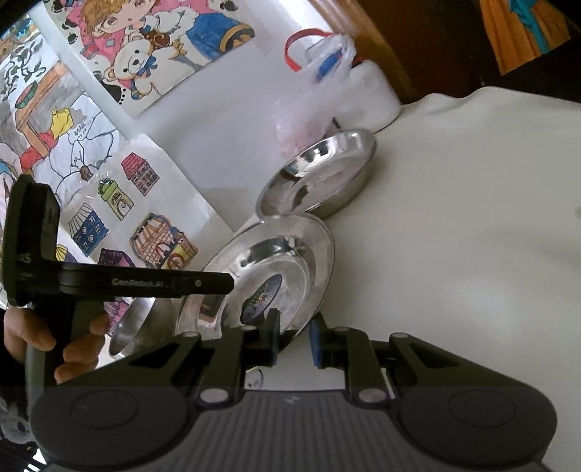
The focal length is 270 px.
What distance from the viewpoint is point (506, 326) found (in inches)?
3.90

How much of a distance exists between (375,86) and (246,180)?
243mm

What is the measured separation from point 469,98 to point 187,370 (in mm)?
394

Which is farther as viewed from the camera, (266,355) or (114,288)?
(114,288)

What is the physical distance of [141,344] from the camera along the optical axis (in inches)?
9.84

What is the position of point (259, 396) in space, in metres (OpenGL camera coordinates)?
(-0.008, -0.033, -0.056)

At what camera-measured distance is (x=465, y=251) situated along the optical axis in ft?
0.477

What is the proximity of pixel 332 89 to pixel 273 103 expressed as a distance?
0.145 meters

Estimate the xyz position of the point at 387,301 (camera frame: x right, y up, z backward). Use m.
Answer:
(0.060, -0.032, -0.162)

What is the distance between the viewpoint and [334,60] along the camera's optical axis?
24.5 centimetres

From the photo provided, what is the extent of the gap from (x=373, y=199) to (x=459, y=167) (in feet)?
0.295

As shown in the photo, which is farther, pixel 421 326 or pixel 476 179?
pixel 476 179

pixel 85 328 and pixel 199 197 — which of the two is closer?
pixel 85 328

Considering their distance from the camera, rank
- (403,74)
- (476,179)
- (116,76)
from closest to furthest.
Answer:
(476,179)
(116,76)
(403,74)

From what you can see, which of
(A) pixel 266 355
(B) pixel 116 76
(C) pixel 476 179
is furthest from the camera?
(B) pixel 116 76

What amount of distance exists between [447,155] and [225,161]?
0.311 metres

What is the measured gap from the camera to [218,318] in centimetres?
20.2

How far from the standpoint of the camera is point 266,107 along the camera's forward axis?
39.5 cm

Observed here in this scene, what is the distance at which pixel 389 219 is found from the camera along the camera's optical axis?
0.704 feet

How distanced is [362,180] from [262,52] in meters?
0.314

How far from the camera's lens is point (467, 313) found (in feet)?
0.395

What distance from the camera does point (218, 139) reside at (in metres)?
0.375

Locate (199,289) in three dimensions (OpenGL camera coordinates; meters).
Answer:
(-0.066, -0.026, -0.180)
